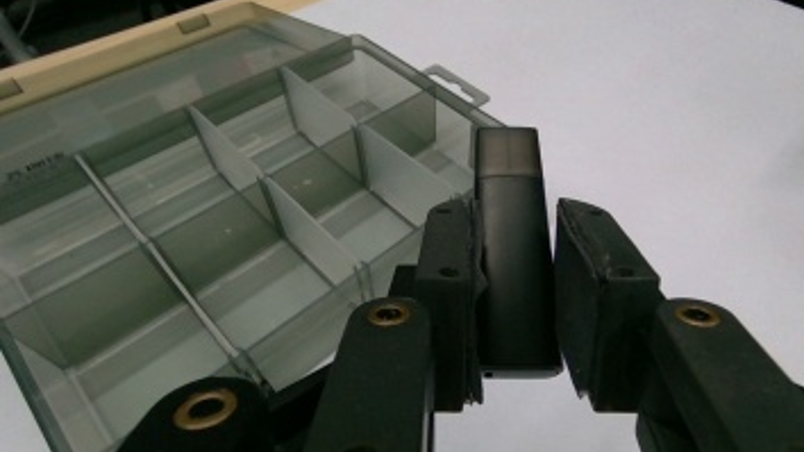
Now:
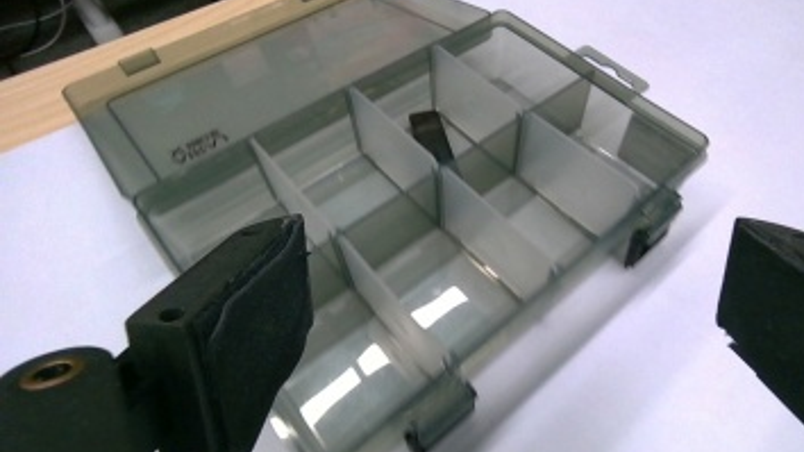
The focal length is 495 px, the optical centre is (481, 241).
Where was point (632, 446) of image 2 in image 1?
[449, 440]
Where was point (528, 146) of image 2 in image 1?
[368, 158]
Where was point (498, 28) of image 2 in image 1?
[356, 51]
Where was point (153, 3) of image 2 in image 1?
hidden
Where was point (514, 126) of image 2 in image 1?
[349, 138]
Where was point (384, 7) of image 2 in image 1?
[261, 38]
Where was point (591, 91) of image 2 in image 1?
[437, 106]
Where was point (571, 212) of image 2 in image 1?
[414, 219]
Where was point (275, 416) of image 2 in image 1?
[42, 422]
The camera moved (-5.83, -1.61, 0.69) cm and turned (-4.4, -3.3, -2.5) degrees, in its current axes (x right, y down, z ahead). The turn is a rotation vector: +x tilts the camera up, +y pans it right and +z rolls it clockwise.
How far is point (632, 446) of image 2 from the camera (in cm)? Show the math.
Same point in image 1: (449, 440)
Lens distortion: small
Without the rotation = (449, 440) rotated by (4.4, 3.3, 2.5) degrees = (470, 396)
Shift in x = 470 − 632 = -162 px
Pixels from centre = 470 − 481 = -11 px
Depth = (focal length × move right − pixels from centre × move ahead) / shift = (495 × (-5.83) − (-11) × 0.69) / (-162) = (-2885.85 − (-7.59)) / (-162) = -2878.26 / (-162) = 17.8 cm
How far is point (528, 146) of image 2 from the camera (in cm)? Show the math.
Same point in image 1: (368, 158)
Lens distortion: small
Without the rotation = (368, 158) rotated by (4.4, 3.3, 2.5) degrees = (401, 115)
Shift in x = 401 − 528 = -127 px
Pixels from centre = 401 − 481 = -80 px
Depth = (focal length × move right − pixels from centre × move ahead) / shift = (495 × (-5.83) − (-80) × 0.69) / (-127) = (-2885.85 − (-55.2)) / (-127) = -2830.65 / (-127) = 22.3 cm
